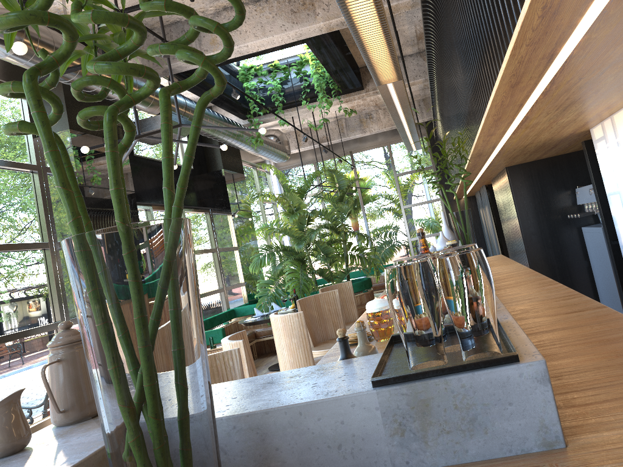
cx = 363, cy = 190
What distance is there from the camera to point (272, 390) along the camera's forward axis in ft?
3.78

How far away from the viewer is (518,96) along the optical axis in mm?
2733

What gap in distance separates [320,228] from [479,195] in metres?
3.73

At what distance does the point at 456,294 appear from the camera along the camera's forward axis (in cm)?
102

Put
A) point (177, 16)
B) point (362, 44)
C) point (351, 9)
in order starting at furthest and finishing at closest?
point (177, 16) > point (362, 44) > point (351, 9)

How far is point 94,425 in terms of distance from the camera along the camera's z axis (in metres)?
1.18

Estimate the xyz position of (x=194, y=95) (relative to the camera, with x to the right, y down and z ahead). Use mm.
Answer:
(-2804, -1571, 8973)

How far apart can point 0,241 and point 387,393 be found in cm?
526

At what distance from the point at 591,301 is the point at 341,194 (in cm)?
781

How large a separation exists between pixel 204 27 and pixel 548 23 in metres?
1.23

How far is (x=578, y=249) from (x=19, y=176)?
6266mm

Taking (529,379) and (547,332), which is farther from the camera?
(547,332)

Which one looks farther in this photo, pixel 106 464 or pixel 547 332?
pixel 547 332

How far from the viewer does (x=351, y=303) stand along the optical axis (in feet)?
18.2

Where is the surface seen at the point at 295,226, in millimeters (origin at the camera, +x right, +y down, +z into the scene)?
(-1231, 660, 9839)

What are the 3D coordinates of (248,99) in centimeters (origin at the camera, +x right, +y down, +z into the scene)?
(-184, -146, 866)

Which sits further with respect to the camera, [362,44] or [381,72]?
[381,72]

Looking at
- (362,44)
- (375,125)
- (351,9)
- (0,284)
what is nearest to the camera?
(351,9)

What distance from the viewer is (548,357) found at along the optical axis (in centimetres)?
150

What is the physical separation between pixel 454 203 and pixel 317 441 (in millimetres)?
12140

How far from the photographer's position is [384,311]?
2255 millimetres

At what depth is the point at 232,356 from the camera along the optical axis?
8.12 ft

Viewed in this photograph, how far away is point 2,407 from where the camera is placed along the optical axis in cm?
109
